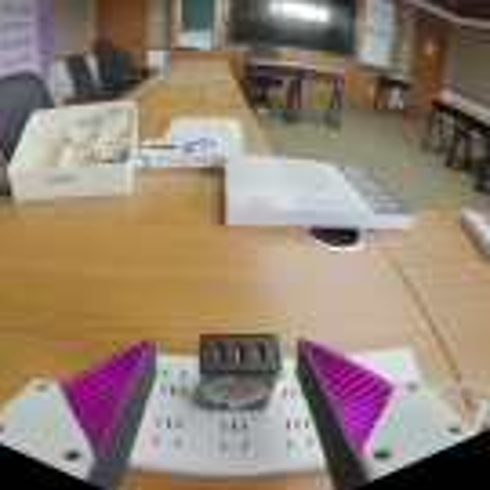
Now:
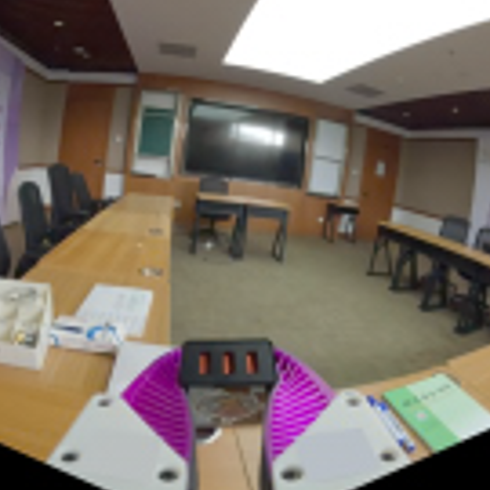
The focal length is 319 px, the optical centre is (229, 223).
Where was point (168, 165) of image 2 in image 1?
[213, 37]
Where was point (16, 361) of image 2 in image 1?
[98, 189]
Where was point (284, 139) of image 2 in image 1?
[332, 13]
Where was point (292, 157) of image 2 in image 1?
[340, 31]
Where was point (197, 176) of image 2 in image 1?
[245, 45]
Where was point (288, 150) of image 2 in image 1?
[335, 24]
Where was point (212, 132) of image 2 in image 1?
[256, 5]
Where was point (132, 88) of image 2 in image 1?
out of view
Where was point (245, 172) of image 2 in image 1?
[293, 42]
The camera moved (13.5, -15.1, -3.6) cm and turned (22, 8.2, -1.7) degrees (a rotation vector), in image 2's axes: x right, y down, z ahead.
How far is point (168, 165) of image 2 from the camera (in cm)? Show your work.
Match in image 1: (213, 37)
Lens distortion: too large to triangulate
Estimated depth ≈ 539.3 cm
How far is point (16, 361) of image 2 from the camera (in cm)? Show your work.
Match in image 1: (98, 189)
Lens distortion: too large to triangulate
Estimated depth ≈ 45.4 cm
